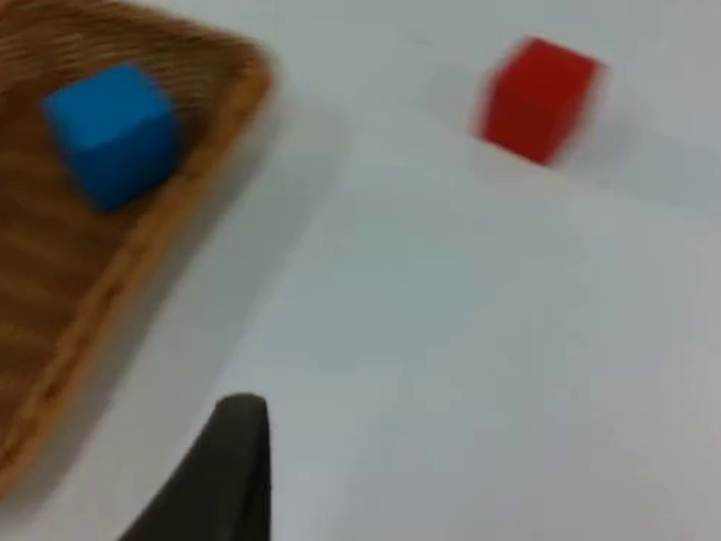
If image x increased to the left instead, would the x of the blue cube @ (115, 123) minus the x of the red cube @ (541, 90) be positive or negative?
positive
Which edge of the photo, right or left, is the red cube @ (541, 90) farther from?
left
